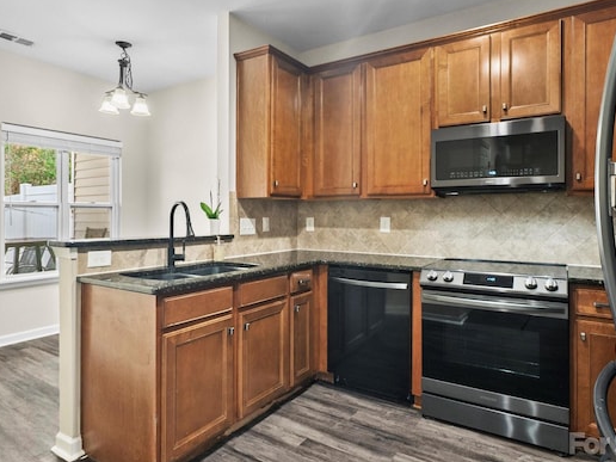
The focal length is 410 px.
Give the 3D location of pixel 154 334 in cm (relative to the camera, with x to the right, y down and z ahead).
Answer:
(-70, 47, 190)

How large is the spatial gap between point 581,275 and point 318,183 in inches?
76.5

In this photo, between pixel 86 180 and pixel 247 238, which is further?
pixel 86 180

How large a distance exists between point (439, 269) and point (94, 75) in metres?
4.36

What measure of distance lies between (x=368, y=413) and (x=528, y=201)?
1.83 m

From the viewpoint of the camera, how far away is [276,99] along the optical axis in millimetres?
3107

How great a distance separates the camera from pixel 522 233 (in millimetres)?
2915

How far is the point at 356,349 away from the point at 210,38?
9.79 feet

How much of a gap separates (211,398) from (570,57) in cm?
289

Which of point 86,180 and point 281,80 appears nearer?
point 281,80

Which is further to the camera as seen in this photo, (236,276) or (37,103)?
(37,103)

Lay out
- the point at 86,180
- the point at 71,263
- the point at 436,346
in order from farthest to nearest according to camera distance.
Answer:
1. the point at 86,180
2. the point at 436,346
3. the point at 71,263

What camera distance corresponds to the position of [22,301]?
4.15m

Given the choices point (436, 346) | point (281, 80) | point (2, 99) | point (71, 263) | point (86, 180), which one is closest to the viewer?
point (71, 263)

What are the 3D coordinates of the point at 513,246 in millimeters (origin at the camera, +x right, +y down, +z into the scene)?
(1486, 109, 2950)

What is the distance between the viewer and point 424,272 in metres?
2.60

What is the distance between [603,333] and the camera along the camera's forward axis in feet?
7.11

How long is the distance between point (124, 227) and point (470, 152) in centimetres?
416

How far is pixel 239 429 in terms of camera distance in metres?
2.49

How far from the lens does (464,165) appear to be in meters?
2.69

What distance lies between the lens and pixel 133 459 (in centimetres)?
201

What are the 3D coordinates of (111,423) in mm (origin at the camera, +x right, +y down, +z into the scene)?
(-984, 961, 2096)

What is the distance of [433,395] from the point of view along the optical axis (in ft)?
8.50
